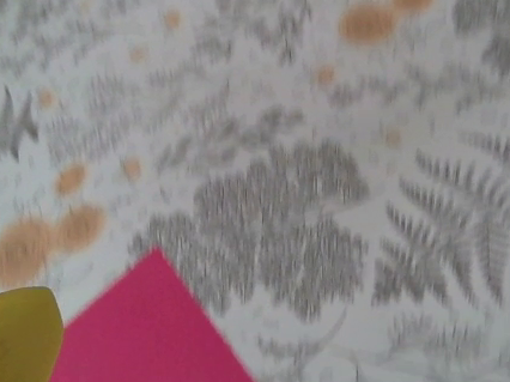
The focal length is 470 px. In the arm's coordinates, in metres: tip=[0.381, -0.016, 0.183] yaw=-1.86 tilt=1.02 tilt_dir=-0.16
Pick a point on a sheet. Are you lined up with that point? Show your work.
Sheet: pixel (150, 349)
Where the gripper would land if lowered vertically: (356, 373)
Error right in the picture ≈ -0.113 m
Error up in the picture ≈ 0.014 m
Picture right, in the arm's axes = (cos(yaw), sin(yaw)) = (cos(-1.86), sin(-1.86)) = (-0.285, -0.958)
Picture up, in the arm's axes = (-sin(yaw), cos(yaw)) = (0.958, -0.285)
Move = error right × picture right + error up × picture up = -0.113 × (-0.285, -0.958) + 0.014 × (0.958, -0.285) = (0.046, 0.104) m
New position = tip + move = (0.381, -0.016) + (0.046, 0.104) = (0.427, 0.088) m
Length of the move = √(0.046² + 0.104²) = 0.114 m
Lined up (within 0.02 m)? 0.114 ≥ 0.02, so no
